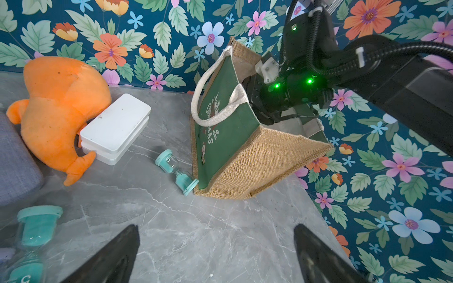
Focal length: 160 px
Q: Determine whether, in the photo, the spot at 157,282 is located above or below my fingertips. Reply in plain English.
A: In the photo, the spot at 157,282 is below the fingertips.
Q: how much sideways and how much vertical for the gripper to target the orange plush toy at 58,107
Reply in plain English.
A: Needs 27 cm left and 2 cm up to point at the orange plush toy at 58,107.
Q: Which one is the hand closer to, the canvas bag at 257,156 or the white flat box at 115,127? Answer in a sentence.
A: Go with the canvas bag.
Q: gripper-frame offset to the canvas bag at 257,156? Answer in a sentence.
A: The TCP reaches the canvas bag at 257,156 after a tool-frame translation of 7 cm right, 6 cm down and 18 cm forward.
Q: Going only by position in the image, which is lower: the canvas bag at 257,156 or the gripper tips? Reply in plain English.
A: The gripper tips are lower in the image.
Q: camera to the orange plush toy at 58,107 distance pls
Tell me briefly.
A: Depth: 26 cm.
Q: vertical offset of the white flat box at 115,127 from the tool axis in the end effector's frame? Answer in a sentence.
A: The gripper's vertical error to the white flat box at 115,127, expressed in its own frame, is 3 cm down.
